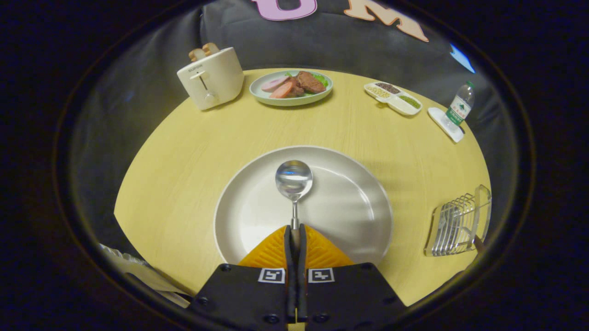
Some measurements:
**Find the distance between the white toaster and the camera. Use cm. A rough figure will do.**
25 centimetres

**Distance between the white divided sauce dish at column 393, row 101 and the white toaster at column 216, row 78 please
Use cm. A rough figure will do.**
44 centimetres

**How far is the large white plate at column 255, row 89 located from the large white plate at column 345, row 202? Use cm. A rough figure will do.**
38 centimetres

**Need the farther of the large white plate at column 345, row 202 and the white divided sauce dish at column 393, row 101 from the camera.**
the white divided sauce dish

